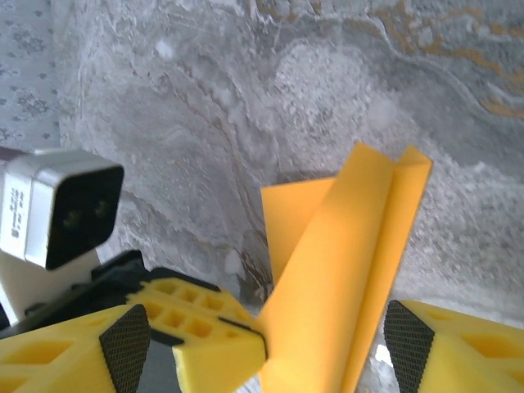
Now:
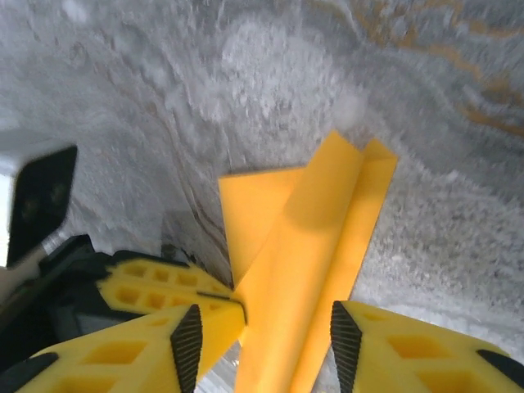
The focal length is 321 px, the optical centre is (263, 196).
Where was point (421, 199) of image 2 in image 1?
[450, 191]
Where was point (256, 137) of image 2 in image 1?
[302, 142]
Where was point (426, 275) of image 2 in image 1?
[457, 266]
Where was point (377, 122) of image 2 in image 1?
[407, 121]
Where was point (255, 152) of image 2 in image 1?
[301, 155]
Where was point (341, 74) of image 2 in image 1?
[376, 81]
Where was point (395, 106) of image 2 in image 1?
[424, 106]
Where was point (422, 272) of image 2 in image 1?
[453, 263]
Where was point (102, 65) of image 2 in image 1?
[181, 90]
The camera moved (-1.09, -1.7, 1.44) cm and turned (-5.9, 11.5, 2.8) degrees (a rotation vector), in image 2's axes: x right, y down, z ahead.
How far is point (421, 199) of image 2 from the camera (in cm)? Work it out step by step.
Match in image 1: (450, 191)
Lens distortion: small
Corrected for the turn = (450, 191) rotated by (5.9, -11.5, -2.8) degrees = (372, 153)
Disparity in x = 372 - 421 = -49 px
Pixels from centre = 372 - 263 = 109 px
Depth = (focal length × move right - pixels from centre × move ahead) / disparity = (321 × (-1.09) - 109 × 1.44) / (-49) = (-349.89 - 156.96) / (-49) = -506.85 / (-49) = 10.3 cm
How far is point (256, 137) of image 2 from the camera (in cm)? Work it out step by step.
Match in image 1: (302, 142)
Lens distortion: small
Corrected for the turn = (302, 142) rotated by (5.9, -11.5, -2.8) degrees = (234, 107)
Disparity in y = 107 - 137 = -30 px
Pixels from centre = 107 - 196 = -89 px
Depth = (focal length × move down - pixels from centre × move ahead) / disparity = (321 × (-1.7) - (-89) × 1.44) / (-30) = (-545.7 - (-128.16)) / (-30) = -417.54 / (-30) = 13.9 cm
